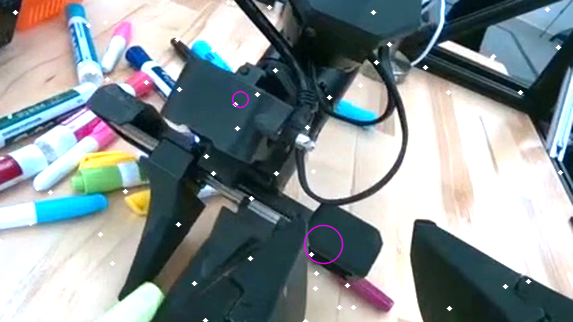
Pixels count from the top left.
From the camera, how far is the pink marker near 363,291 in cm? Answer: 29.3
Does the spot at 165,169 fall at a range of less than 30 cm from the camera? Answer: Yep
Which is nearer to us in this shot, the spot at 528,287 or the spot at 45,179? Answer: spot at 528,287
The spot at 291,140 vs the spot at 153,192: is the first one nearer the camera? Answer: Yep
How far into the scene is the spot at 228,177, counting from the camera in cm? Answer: 24.3
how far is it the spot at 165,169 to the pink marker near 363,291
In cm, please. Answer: 15.3
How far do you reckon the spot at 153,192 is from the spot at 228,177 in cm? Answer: 4.1
